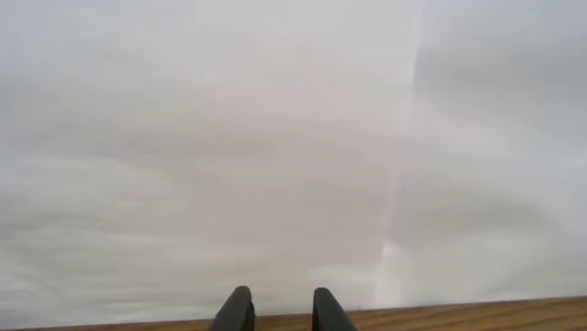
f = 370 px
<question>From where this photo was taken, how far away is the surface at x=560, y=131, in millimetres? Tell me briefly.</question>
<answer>From the viewpoint of this photo, the surface at x=560, y=131 is 233 millimetres away.</answer>
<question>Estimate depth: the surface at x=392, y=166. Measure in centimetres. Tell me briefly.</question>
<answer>Along the camera's viewing axis, the surface at x=392, y=166 is 23.3 centimetres out.</answer>
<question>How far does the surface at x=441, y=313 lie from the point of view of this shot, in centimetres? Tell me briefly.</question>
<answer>The surface at x=441, y=313 sits 27.3 centimetres from the camera.</answer>
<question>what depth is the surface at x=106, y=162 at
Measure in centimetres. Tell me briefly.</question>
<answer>The z-distance from the camera to the surface at x=106, y=162 is 21.7 centimetres.</answer>
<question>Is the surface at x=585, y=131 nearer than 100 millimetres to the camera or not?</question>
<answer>Nope</answer>
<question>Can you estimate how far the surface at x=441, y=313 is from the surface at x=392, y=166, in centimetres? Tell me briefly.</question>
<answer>The 3D distance between the surface at x=392, y=166 and the surface at x=441, y=313 comes to 12.5 centimetres.</answer>
